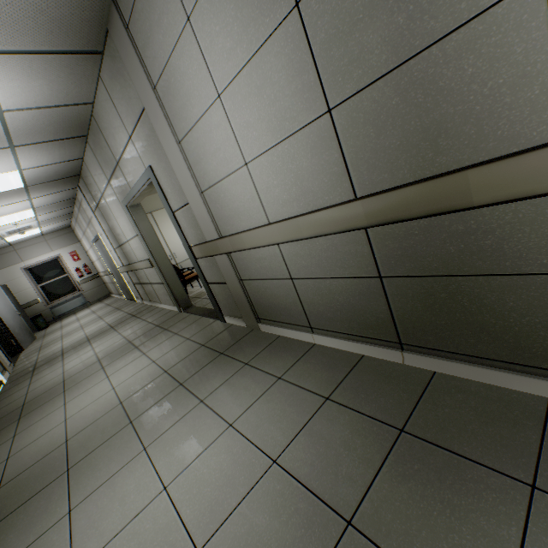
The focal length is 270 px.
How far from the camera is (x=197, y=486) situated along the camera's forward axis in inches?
61.8

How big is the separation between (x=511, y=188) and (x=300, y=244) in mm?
1235

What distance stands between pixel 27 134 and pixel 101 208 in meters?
2.48

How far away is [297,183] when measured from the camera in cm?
181

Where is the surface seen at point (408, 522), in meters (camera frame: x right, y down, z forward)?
(0.52, 0.97, 1.07)

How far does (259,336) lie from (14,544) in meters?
2.19

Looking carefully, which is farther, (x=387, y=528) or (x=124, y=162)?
(x=124, y=162)

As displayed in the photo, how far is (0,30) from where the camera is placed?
216cm

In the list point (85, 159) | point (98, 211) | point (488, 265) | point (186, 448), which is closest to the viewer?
point (488, 265)

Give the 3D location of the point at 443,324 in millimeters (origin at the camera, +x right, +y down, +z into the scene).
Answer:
(944, 284, 1529)

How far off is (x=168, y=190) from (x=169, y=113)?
37.5 inches

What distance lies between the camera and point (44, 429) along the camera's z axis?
2932 millimetres

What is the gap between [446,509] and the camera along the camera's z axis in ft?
3.48

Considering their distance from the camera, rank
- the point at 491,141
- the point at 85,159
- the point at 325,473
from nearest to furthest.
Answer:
the point at 491,141
the point at 325,473
the point at 85,159

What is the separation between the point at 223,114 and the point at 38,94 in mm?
2591

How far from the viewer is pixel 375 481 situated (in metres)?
1.24

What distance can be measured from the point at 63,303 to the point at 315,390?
42.1 feet

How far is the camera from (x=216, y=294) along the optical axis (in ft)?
12.0

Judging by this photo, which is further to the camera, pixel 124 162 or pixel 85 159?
pixel 85 159

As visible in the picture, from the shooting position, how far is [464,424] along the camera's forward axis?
133 cm

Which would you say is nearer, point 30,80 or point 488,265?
point 488,265

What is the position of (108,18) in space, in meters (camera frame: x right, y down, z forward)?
(-1.48, -2.28, 2.45)

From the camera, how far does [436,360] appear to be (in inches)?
64.8
